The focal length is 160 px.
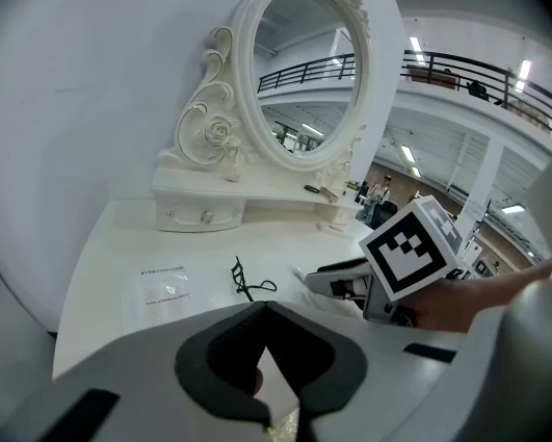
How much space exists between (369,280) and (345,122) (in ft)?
2.034

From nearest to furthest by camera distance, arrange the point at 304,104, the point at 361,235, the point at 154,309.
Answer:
the point at 154,309 → the point at 361,235 → the point at 304,104

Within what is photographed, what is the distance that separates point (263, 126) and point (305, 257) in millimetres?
324

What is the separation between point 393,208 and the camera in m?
2.577

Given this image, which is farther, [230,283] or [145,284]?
[230,283]

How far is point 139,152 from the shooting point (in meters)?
0.261

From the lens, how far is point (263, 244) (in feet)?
1.062

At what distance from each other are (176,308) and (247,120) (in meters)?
0.385

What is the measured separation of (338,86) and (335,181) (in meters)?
3.717

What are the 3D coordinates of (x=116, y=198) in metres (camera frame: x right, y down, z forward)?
(-0.375, -0.058, 0.267)

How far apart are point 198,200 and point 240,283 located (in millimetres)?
157

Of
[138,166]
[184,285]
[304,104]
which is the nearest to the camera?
[184,285]

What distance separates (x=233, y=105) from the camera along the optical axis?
298mm

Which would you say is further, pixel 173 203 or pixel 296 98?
pixel 296 98

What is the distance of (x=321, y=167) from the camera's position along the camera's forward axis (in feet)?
1.792

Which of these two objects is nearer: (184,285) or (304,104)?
(184,285)

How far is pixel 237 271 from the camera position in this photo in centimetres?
23.4

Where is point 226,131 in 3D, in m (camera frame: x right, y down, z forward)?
(-0.105, -0.195, 0.304)

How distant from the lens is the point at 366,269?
15.6 cm

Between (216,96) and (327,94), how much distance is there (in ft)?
13.675

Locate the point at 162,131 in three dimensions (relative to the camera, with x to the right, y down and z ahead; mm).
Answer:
(-246, -202, 271)

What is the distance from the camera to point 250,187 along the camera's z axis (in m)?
0.339

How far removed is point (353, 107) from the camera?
511 mm
